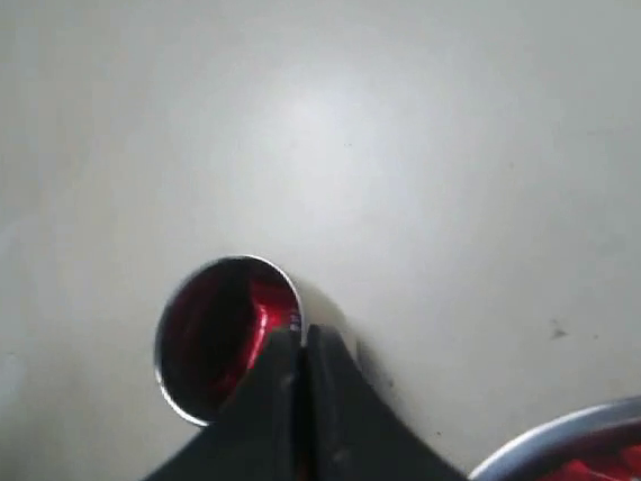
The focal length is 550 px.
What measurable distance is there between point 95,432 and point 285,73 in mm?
247

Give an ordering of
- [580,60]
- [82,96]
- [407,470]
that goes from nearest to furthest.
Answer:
[407,470], [580,60], [82,96]

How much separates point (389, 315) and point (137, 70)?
0.927ft

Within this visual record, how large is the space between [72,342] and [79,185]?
0.117 metres

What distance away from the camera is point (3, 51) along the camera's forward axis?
50.7 cm

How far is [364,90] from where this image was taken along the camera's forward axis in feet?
1.100

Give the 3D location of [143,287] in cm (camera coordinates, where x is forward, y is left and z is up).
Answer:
(34.3, 11.0, -2.9)

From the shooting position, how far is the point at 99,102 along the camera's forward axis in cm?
42.5

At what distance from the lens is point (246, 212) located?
33.4cm

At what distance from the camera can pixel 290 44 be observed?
372mm

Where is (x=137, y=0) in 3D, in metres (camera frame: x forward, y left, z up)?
(0.457, 0.153, 0.201)

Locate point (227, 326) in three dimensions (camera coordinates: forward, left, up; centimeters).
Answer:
(24.8, 4.1, -3.8)

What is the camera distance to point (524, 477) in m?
0.204

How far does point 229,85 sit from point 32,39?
24.3 cm

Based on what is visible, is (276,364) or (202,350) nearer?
(276,364)

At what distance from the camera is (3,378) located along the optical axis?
357 millimetres

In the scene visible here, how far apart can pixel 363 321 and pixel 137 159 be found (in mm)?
208

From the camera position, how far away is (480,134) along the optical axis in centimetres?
29.7

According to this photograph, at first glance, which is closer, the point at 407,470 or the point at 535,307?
the point at 407,470

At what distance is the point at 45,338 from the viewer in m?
0.356

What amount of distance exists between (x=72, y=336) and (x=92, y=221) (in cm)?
7.9

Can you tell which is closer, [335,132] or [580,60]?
[580,60]

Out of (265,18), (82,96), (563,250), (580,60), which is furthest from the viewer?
(82,96)
